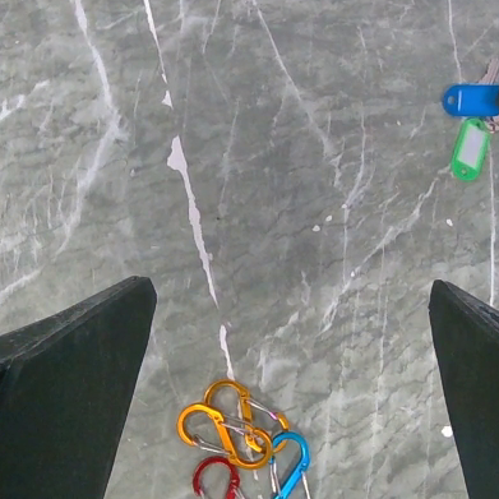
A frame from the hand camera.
- Supposing the image were spun a quarter turn four times, would the blue tag at pixel (466, 100) lie to the right or left of the red clip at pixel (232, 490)?
- right
- From the camera's view, to catch the green tag at pixel (471, 144) before it topples sideways into the blue carabiner, put the support on its left or right side?
- left
- To help a person at the camera spot the blue carabiner, should I tell them it's right or left of the green tag at pixel (471, 144)?
- left
- To set a cup at the far right of the pair in the image, next to which object should it go, the red clip or the blue tag at pixel (466, 100)?
- the blue tag
- Sweeping a ruler's edge bottom-to-top across the picture, which object does it meet first, the green tag at pixel (471, 144) or the red clip?
- the red clip
